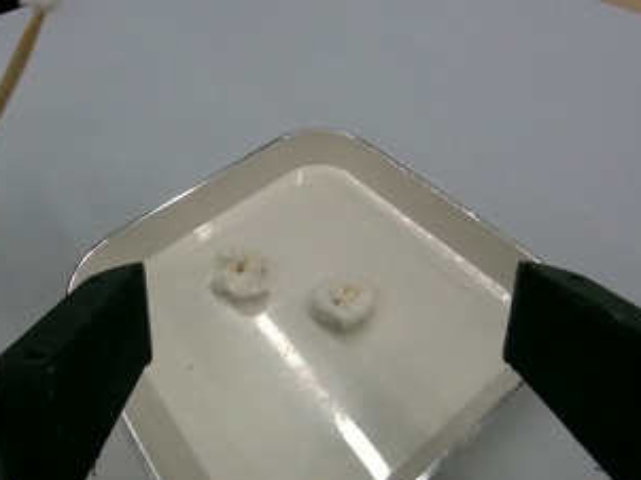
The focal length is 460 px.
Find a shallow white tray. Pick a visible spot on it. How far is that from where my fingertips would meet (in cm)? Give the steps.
Where the fingertips would meet: at (322, 281), depth ≈ 11.2 cm
Shallow white tray: at (291, 415), depth ≈ 16.0 cm
Forward = object depth - fingertip depth = 16.0 - 11.2 = 4.8 cm
Right of the fingertips ≈ -0.7 cm
Down from the fingertips ≈ 4.9 cm
Distance = √(forward² + right² + down²) = √(4.8² + (-0.7)² + 4.9²) = 6.9 cm
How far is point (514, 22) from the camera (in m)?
0.31
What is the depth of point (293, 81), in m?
0.29
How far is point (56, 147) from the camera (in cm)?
27.7
